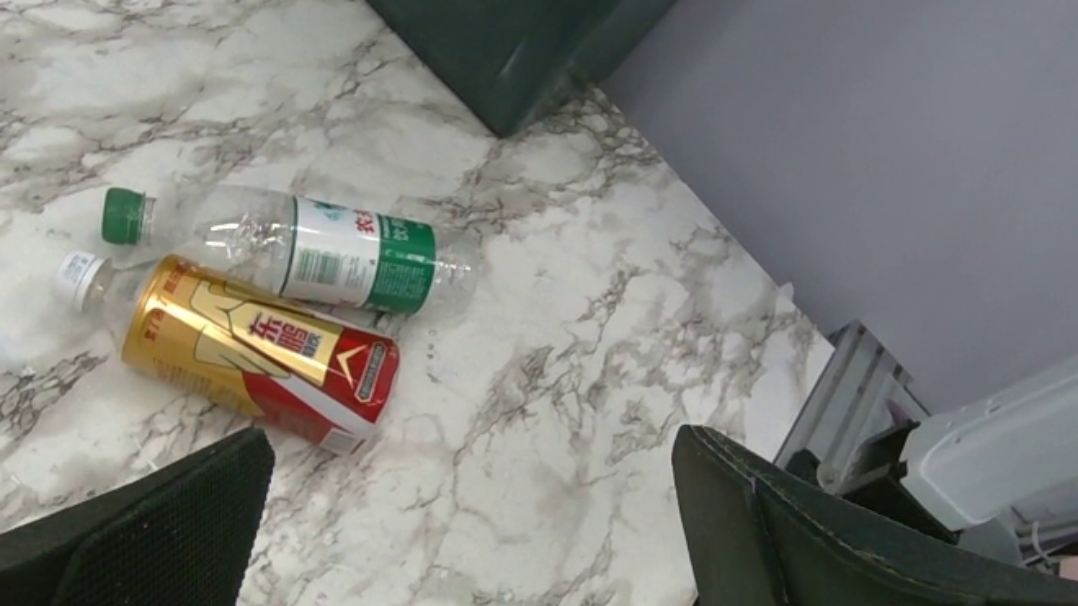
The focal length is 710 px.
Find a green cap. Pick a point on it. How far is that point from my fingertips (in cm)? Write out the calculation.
Where the fingertips would meet: at (470, 441), depth: about 14.9 cm
Green cap: at (124, 201), depth: about 39.4 cm
Forward = object depth - fingertip depth = 39.4 - 14.9 = 24.5 cm
Right of the fingertips: about -20.6 cm
Down from the fingertips: about -10.4 cm
Distance = sqrt(forward^2 + right^2 + down^2) = sqrt(24.5^2 + (-20.6)^2 + (-10.4)^2) = 33.7 cm
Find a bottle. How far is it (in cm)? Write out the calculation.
Position in the image: (327, 253)
Opposite edges: (105, 207), (474, 285)
Span in pixels = sqrt((474 - 105)^2 + (285 - 207)^2) = 377 px
Actual span: about 22.2 cm
Depth = focal length * actual span / span in pixels = 710 * 22.2 / 377 = 41.8 cm
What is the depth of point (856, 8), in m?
0.620
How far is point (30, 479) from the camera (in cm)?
35.5
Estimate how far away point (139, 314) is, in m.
0.361
